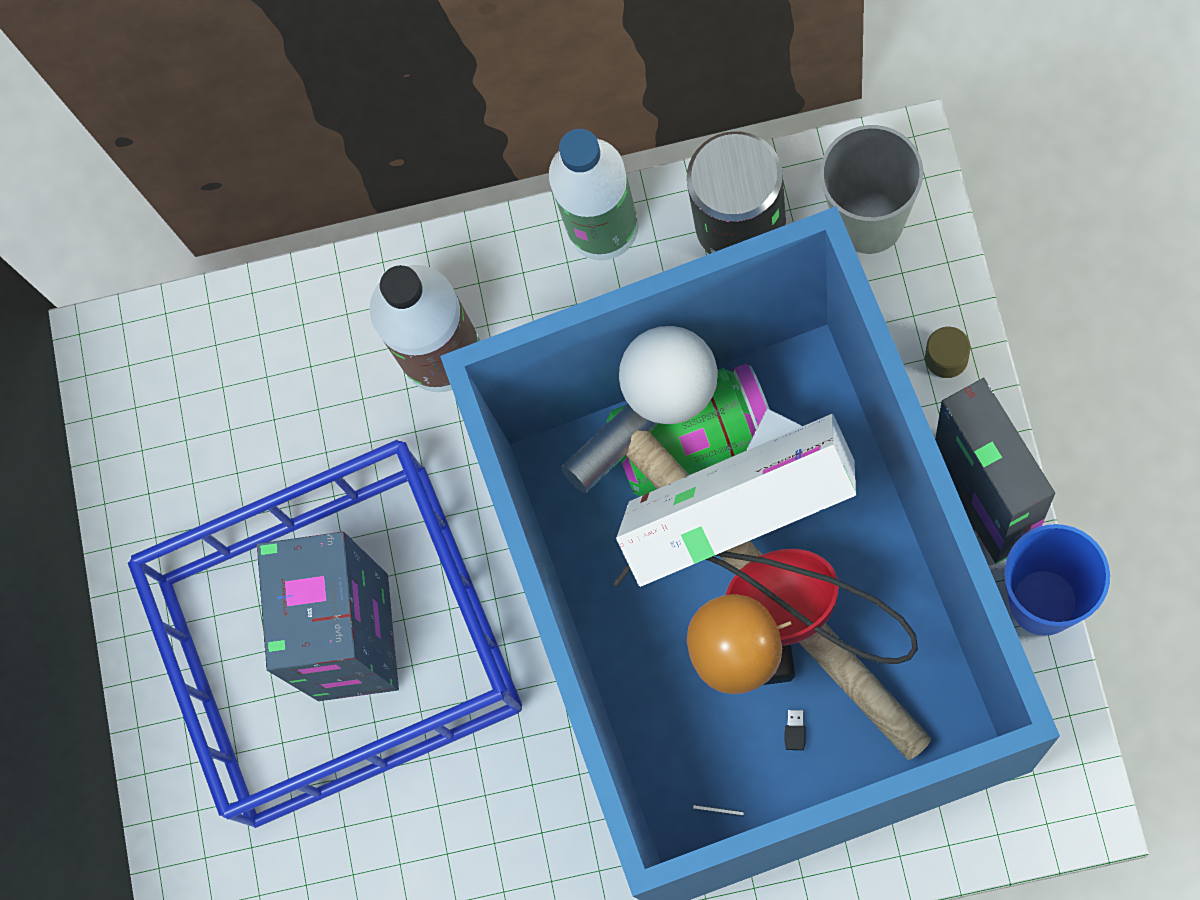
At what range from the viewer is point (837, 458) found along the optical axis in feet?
4.715

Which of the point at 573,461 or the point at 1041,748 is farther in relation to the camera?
the point at 573,461

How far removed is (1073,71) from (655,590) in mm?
1060

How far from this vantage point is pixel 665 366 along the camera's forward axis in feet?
5.018

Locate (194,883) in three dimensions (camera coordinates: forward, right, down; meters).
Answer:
(1.668, -0.315, 0.337)

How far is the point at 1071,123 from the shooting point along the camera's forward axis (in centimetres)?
243.2

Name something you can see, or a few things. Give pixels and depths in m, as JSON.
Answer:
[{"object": "cup", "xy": [872, 184], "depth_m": 1.735}, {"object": "cylinder", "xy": [947, 352], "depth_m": 1.679}]

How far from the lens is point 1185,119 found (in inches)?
95.24

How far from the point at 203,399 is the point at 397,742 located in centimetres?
36.0

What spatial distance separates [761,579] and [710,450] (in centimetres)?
11.4

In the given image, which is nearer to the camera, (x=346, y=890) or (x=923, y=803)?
(x=923, y=803)

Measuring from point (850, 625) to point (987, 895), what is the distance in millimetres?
688

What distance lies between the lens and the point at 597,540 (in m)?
1.699

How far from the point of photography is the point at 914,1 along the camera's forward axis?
2.491 metres

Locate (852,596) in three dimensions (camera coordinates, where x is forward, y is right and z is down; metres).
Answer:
(1.666, 0.196, 0.114)

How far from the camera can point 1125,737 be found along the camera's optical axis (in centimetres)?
225.4

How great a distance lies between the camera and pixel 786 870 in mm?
1622

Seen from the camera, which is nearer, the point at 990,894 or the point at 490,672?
the point at 490,672
